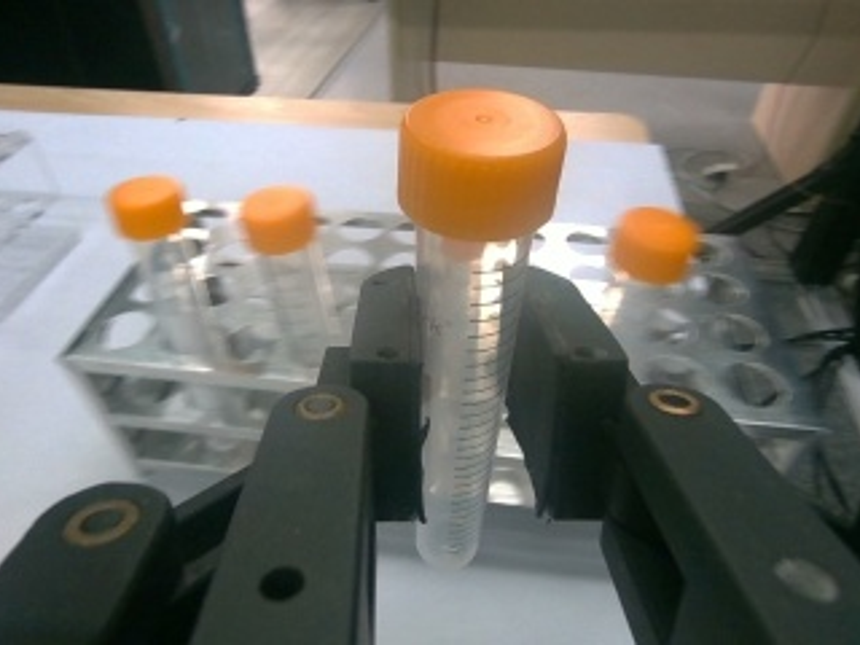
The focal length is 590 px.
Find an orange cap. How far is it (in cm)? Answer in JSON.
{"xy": [479, 135], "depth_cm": 6.2}
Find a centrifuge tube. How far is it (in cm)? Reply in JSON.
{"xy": [278, 208], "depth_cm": 15.8}
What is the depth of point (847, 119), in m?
1.435
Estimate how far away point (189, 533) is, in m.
0.067
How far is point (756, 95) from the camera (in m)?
2.210
